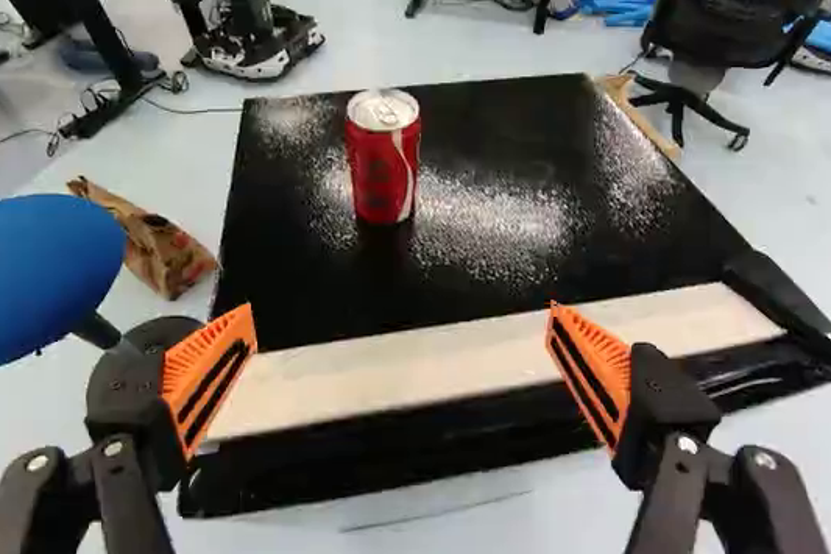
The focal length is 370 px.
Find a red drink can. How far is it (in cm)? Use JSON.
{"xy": [382, 155], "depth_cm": 28.7}
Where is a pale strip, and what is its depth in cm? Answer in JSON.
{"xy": [427, 365], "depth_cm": 25.9}
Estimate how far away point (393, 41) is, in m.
2.32
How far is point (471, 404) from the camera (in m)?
0.25
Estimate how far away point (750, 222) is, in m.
1.44
